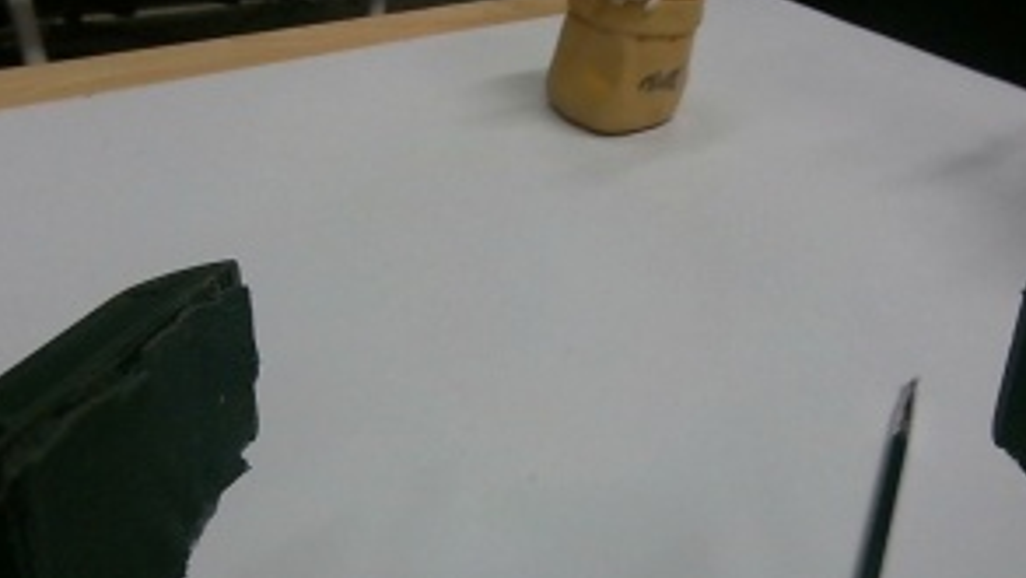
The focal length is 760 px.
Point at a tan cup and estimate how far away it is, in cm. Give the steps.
Location: (618, 71)
Endpoints: (563, 37), (686, 63)
Apparent size = √((686 − 563)² + (63 − 37)²) = 126 px
Real size ≈ 7.1 cm
Distance from the camera = focal length × real size ÷ apparent size = 760 × 7.1 ÷ 126 = 42.8 cm
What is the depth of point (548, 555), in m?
0.212
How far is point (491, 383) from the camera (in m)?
0.263
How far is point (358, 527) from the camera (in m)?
0.210
